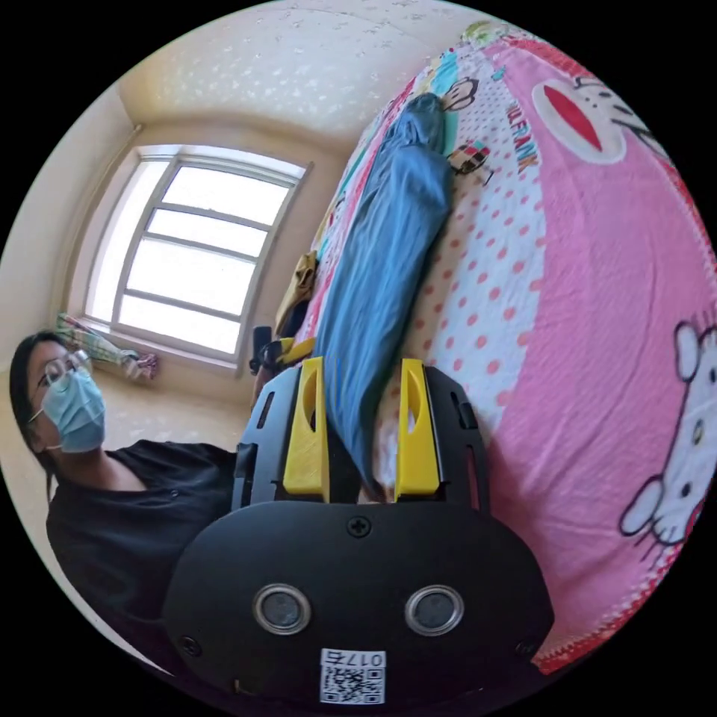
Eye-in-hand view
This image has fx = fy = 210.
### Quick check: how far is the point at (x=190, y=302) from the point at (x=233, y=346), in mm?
596 mm

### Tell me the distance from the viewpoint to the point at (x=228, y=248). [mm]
1499 mm

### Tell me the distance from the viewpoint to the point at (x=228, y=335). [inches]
66.9 in

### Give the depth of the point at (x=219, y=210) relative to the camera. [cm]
135.7 cm

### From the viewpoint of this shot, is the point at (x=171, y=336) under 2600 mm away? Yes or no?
yes

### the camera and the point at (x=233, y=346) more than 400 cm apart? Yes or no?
no

